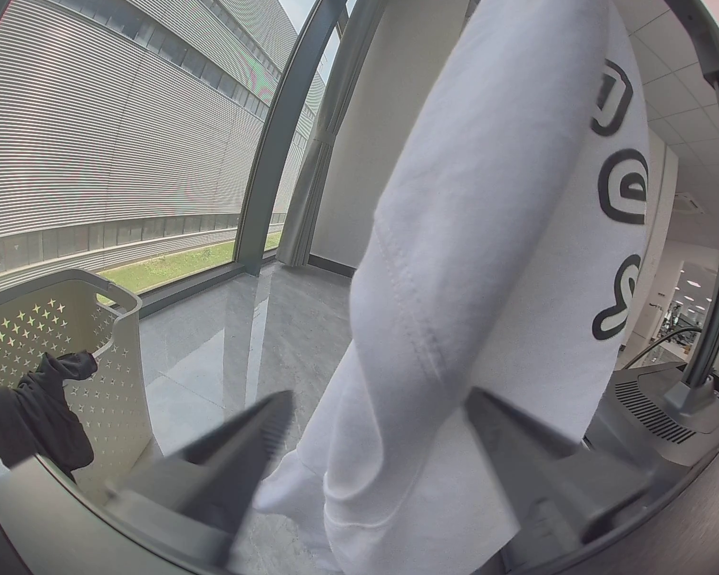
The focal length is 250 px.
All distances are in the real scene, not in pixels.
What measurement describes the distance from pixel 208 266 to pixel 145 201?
597 millimetres

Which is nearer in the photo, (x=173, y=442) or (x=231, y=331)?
(x=173, y=442)

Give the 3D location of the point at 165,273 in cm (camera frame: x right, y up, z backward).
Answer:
(-85.3, 4.6, -94.1)

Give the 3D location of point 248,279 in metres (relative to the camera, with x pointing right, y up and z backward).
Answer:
(-0.661, 0.039, -1.429)

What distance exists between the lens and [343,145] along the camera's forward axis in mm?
1679

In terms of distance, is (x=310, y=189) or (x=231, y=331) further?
(x=310, y=189)

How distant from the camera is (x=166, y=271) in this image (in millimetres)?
943

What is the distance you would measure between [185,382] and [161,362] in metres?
0.12

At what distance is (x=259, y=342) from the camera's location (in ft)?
3.06

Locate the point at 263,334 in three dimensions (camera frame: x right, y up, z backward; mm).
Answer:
(-395, -198, -992)

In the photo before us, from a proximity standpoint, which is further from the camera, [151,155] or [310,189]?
[310,189]

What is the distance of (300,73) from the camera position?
1.06 meters

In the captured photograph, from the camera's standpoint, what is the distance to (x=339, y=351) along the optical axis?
1.06 m

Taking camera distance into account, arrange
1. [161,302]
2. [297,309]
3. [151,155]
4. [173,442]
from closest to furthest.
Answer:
[173,442], [151,155], [161,302], [297,309]

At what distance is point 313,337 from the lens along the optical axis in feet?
3.60

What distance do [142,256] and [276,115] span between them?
97.4 centimetres

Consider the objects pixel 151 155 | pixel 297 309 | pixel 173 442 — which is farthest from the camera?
pixel 297 309

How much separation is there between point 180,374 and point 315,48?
1667 millimetres

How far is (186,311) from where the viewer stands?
0.93 meters

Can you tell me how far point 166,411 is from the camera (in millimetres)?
514

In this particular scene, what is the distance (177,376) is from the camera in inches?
24.91

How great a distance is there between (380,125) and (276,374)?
1.75 m

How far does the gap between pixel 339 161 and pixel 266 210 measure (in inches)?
29.25
